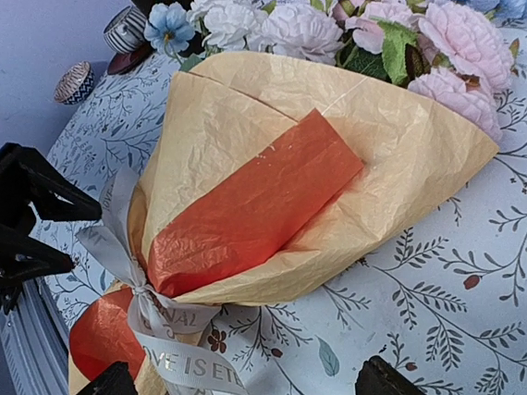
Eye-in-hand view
> To get farther from the blue bloom located at (169, 33), which way should the gripper slide sideways in the camera's view, left or right?
Right
> To bring the blue bloom located at (169, 33) within the gripper's grasp, should the gripper travel toward the camera image's left side?
Yes
> If the gripper traveled in a straight line from the camera to each object, which trip would be longer, the ribbon located at (196, 376) or the blue bloom located at (169, 33)?
The blue bloom
